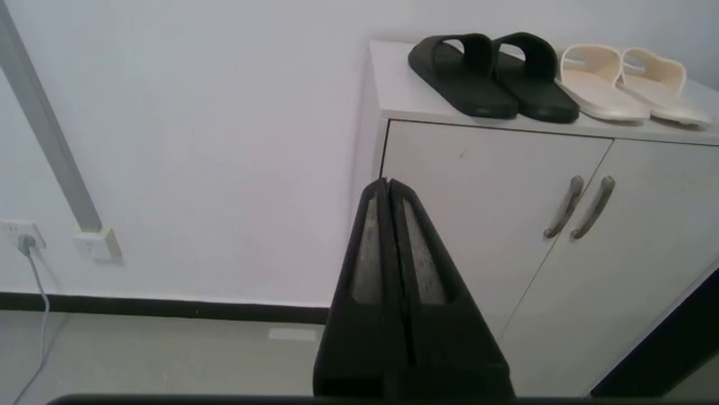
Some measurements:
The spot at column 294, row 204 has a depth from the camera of 79.7 cm.
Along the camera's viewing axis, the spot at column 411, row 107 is 37.3 cm out.
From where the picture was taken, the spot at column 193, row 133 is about 69.5 cm away.
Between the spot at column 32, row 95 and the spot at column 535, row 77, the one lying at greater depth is the spot at column 32, row 95.
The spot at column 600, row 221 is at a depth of 48.0 cm.
